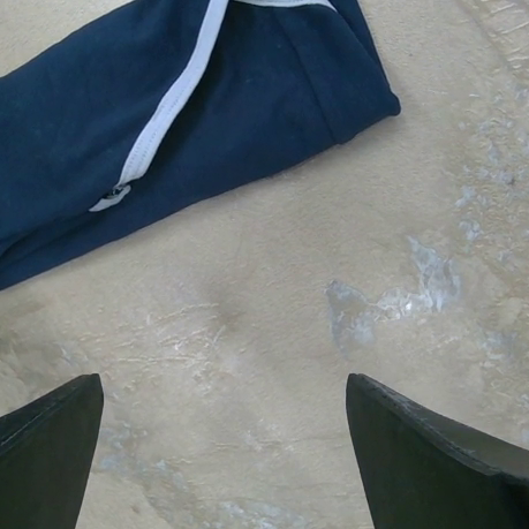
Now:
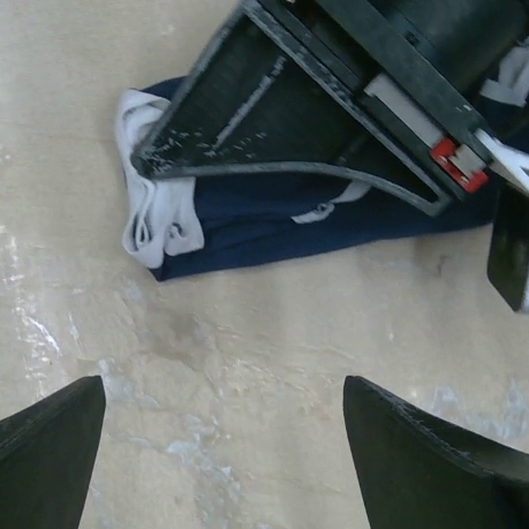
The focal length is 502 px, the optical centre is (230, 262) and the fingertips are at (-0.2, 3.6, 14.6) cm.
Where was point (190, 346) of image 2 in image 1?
[66, 367]
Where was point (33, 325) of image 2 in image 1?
out of view
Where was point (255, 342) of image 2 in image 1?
[118, 337]
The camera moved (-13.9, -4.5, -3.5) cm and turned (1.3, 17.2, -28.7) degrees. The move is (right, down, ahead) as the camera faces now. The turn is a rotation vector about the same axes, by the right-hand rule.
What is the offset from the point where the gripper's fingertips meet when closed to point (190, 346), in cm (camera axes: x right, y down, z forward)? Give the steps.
In image 1: (66, 367)
Lens distortion: small
Corrected for the turn = (66, 367) rotated by (-1.3, -17.2, 28.7) degrees = (-162, 248)
Shift in x = -162 − 190 = -352 px
Pixels from centre = -162 − 230 = -392 px
Depth = (focal length × move right − pixels from centre × move ahead) ÷ shift = (502 × (-13.9) − (-392) × (-3.5)) ÷ (-352) = (-6977.8 − 1372) ÷ (-352) = -8349.8 ÷ (-352) = 23.7 cm
Right of the camera = (x − centre x) × depth ÷ focal length = (190 − 230) × 23.7 ÷ 502 = -1.9 cm
Down from the camera = (y − centre y) × depth ÷ focal length = (346 − 262) × 23.7 ÷ 502 = 4.0 cm
From the fingertips = (right, down, depth) − fingertips = (-1.9, 4.0, 23.7) − (-0.2, 3.6, 14.6) = (-1.7, 0.4, 9.1) cm
Would the fingertips close on that exact spot? no
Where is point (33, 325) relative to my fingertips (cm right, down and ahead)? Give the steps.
In image 1: out of view, so can't triangulate
Estimated depth ≈ 22.9 cm
Right of the camera = (x − centre x) × depth ÷ focal length = (33 − 230) × 22.9 ÷ 502 = -9.0 cm
Down from the camera = (y − centre y) × depth ÷ focal length = (325 − 262) × 22.9 ÷ 502 = 2.9 cm
From the fingertips = (right, down, depth) − fingertips = (-9.0, 2.9, 22.9) − (-0.2, 3.6, 14.6) = (-8.8, -0.7, 8.3) cm
Would the fingertips close on that exact spot? no
